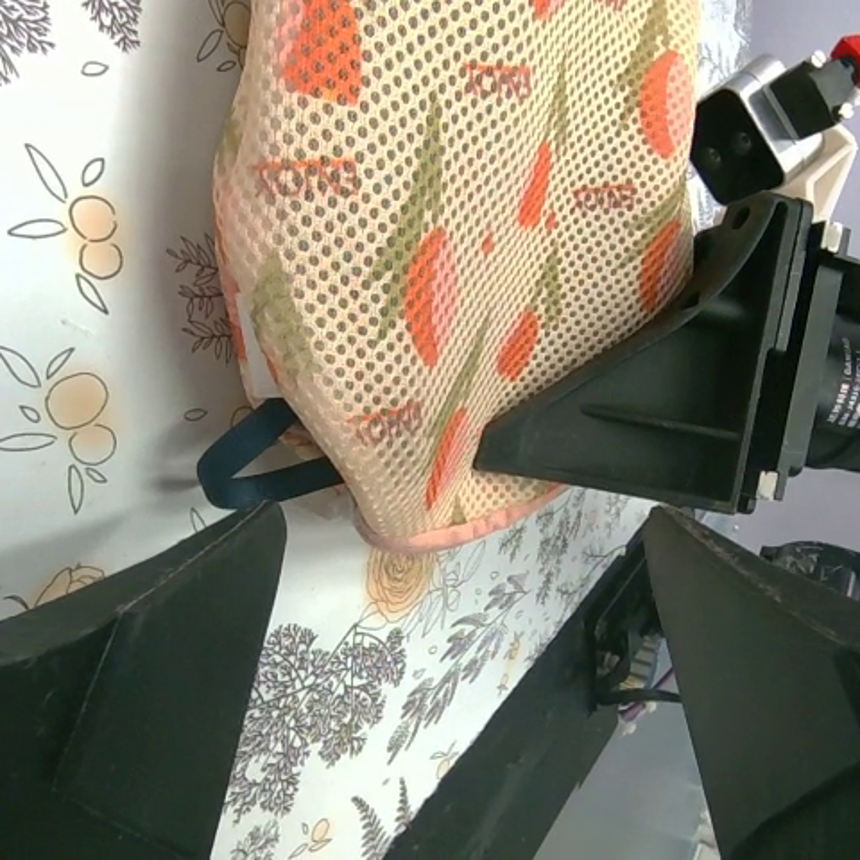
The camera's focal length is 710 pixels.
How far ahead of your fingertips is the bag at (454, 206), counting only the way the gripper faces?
The bag: 6.3 centimeters.

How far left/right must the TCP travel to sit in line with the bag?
Something like 0.3 centimeters to the left.

